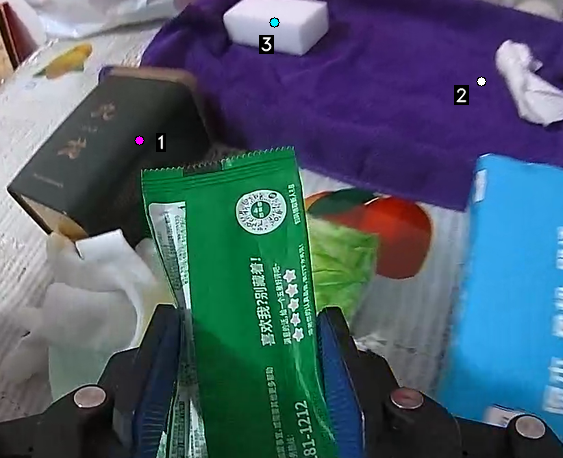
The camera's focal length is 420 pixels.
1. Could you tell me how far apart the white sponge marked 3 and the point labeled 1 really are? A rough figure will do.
Roughly 0.17 m
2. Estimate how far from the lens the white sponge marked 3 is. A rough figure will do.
Roughly 0.32 m
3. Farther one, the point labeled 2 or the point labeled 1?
The point labeled 2
